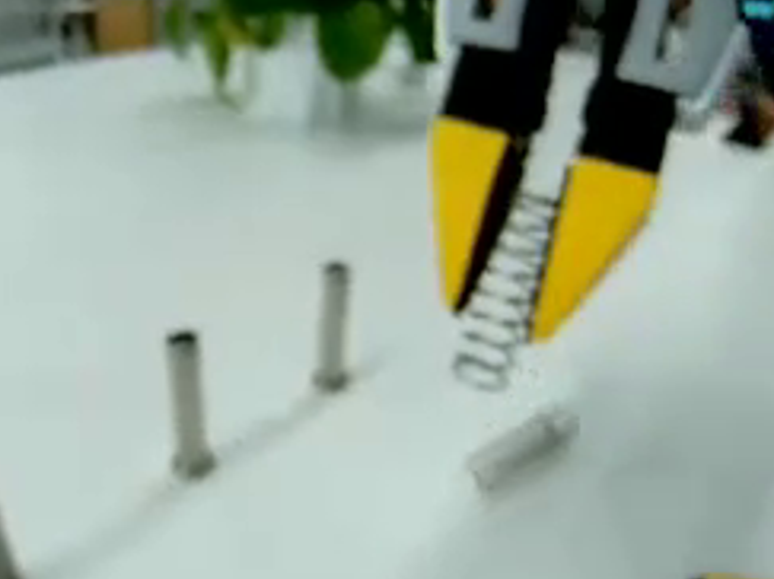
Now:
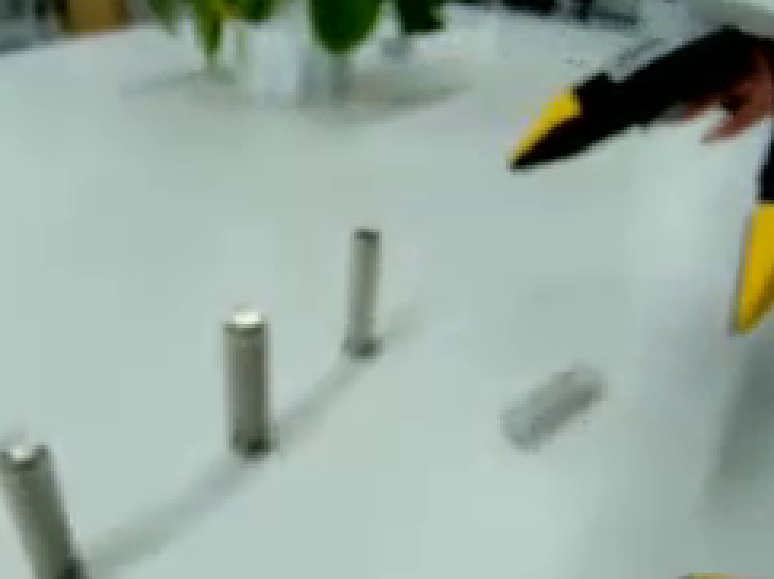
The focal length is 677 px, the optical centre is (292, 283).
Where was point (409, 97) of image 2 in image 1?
[418, 126]
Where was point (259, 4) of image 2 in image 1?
[267, 30]
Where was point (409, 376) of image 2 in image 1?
[375, 412]
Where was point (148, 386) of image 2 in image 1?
[113, 409]
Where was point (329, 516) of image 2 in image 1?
[275, 550]
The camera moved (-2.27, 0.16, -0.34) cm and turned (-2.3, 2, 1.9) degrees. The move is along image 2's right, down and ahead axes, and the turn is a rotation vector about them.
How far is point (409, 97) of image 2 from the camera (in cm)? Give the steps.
Match in image 1: (418, 126)
Lens distortion: too large to triangulate
Depth: about 74.3 cm
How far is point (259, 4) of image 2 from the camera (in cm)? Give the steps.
Match in image 1: (267, 30)
Lens distortion: too large to triangulate
Depth: about 66.5 cm
